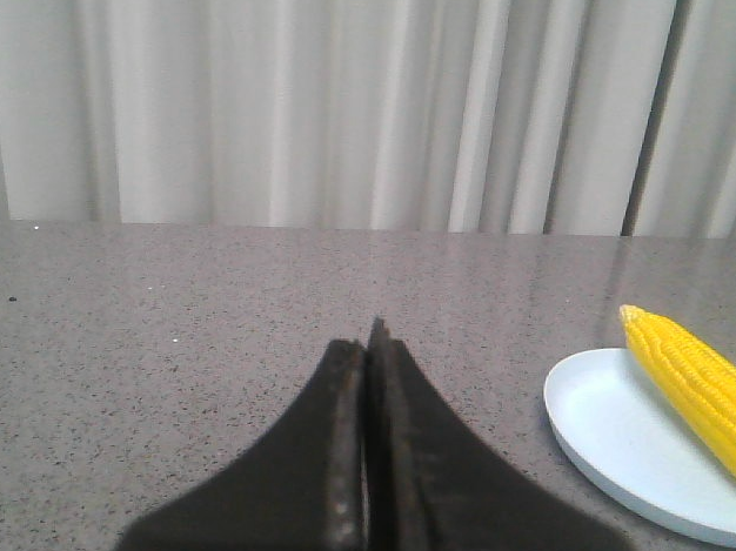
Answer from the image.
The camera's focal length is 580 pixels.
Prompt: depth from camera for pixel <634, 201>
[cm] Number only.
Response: 80.1

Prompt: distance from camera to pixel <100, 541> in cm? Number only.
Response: 29.8

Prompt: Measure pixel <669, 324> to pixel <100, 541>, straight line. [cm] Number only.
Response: 40.1

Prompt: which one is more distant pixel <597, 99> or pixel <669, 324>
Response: pixel <597, 99>

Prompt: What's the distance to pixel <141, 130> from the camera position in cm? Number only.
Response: 66.6

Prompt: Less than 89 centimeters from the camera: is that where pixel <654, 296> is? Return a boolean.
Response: True

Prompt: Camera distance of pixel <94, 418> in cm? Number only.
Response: 38.1

